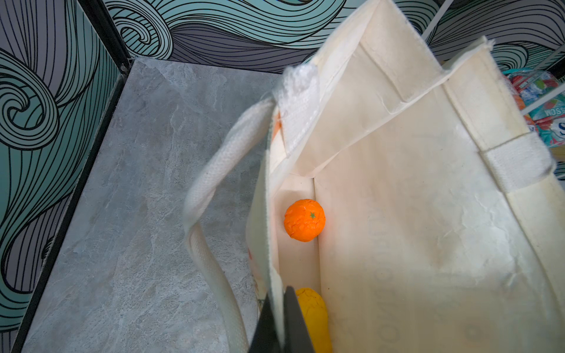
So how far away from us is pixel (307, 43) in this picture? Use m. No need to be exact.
~0.51 m
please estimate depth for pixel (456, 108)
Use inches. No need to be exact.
~7 in
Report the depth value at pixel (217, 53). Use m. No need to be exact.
~0.51 m
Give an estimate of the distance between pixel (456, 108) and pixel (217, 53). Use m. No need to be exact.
~0.53 m
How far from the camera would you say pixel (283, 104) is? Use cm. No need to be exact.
~9 cm
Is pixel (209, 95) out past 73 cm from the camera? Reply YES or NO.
NO
